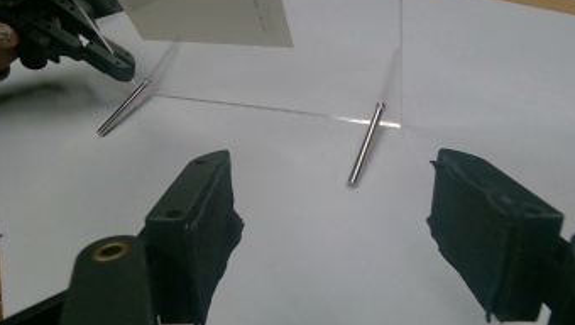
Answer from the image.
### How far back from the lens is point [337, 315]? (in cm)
16.6

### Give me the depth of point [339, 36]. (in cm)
21.7

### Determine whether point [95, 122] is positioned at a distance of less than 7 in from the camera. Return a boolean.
False

